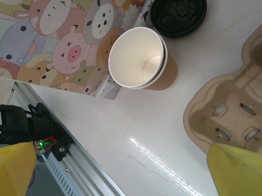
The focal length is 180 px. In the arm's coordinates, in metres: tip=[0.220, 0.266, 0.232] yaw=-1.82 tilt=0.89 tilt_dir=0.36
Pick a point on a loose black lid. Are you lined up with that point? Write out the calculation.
Loose black lid: at (178, 9)
Going straight down, the gripper lands at: (194, 139)
Error right in the image ≈ -0.014 m
Error up in the image ≈ 0.220 m
Image right, in the arm's axes = (cos(yaw), sin(yaw)) = (cos(-1.82), sin(-1.82)) = (-0.247, -0.969)
Image up, in the arm's axes = (-sin(yaw), cos(yaw)) = (0.969, -0.247)
Move = error right × image right + error up × image up = -0.014 × (-0.247, -0.969) + 0.220 × (0.969, -0.247) = (0.217, -0.041) m
New position = tip + move = (0.220, 0.266) + (0.217, -0.041) = (0.437, 0.225) m
Length of the move = √(0.217² + (-0.041)²) = 0.221 m
Lined up (within 0.02 m)? 0.221 ≥ 0.02, so no
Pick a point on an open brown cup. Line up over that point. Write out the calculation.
Open brown cup: at (137, 58)
Going straight down, the gripper lands at: (194, 139)
Error right in the image ≈ -0.085 m
Error up in the image ≈ 0.134 m
Image right, in the arm's axes = (cos(yaw), sin(yaw)) = (cos(-1.82), sin(-1.82)) = (-0.247, -0.969)
Image up, in the arm's axes = (-sin(yaw), cos(yaw)) = (0.969, -0.247)
Move = error right × image right + error up × image up = -0.085 × (-0.247, -0.969) + 0.134 × (0.969, -0.247) = (0.151, 0.049) m
New position = tip + move = (0.220, 0.266) + (0.151, 0.049) = (0.371, 0.315) m
Length of the move = √(0.151² + 0.049²) = 0.159 m
Lined up to begin with (within 0.02 m)? 0.159 ≥ 0.02, so no
